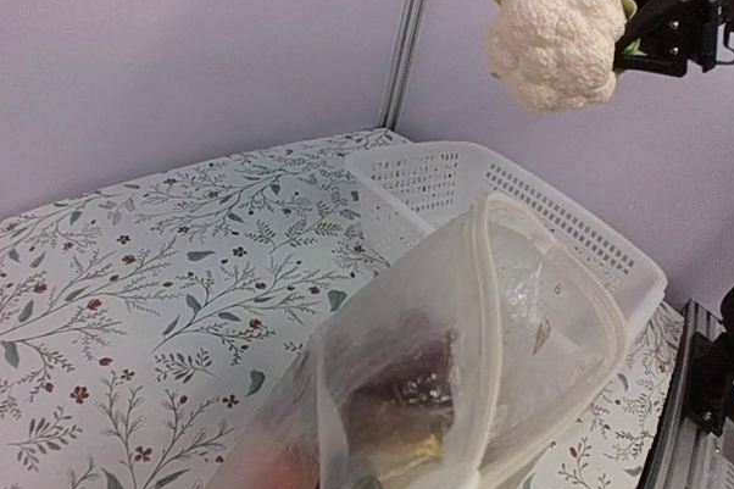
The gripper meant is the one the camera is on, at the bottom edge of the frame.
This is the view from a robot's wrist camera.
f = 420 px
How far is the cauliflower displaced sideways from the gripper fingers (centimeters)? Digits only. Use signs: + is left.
-12.6
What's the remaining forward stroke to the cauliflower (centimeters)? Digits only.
18.0
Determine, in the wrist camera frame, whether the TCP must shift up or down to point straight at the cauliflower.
up
